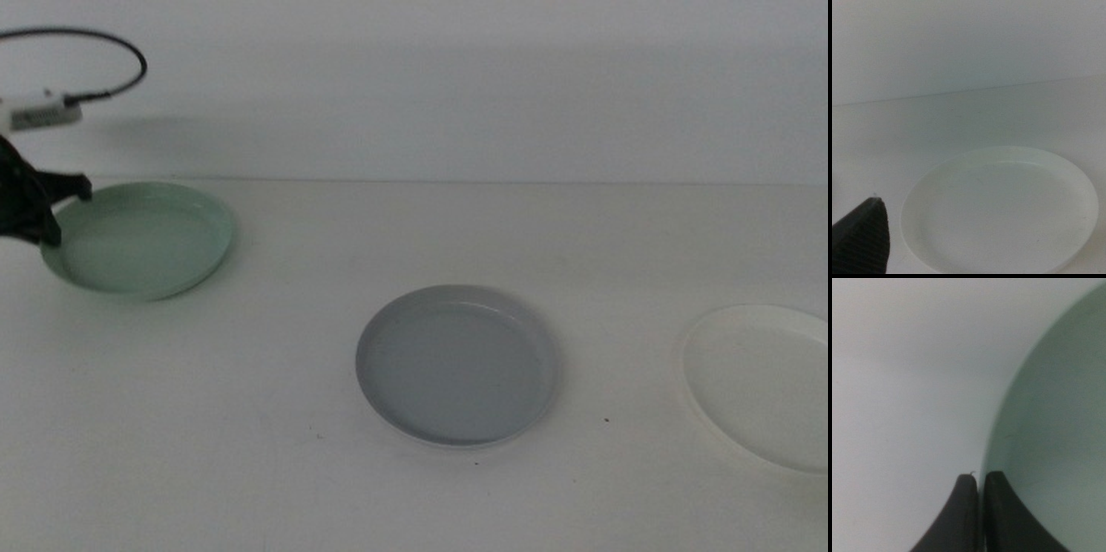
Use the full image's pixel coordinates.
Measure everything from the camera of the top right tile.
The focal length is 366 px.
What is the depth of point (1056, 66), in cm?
62.6
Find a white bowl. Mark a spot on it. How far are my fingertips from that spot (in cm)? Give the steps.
Where the fingertips would meet: pixel (1000, 225), depth ≈ 11.9 cm
White bowl: pixel (999, 209), depth ≈ 36.3 cm
Ahead = object depth − fingertip depth = 36.3 − 11.9 = 24.4 cm
Right of the fingertips ≈ 1.3 cm
Down from the fingertips ≈ 5.0 cm
Distance = √(ahead² + right² + down²) = √(24.4² + 1.3² + 5.0²) = 24.9 cm
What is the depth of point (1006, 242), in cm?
32.5
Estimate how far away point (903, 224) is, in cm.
33.8
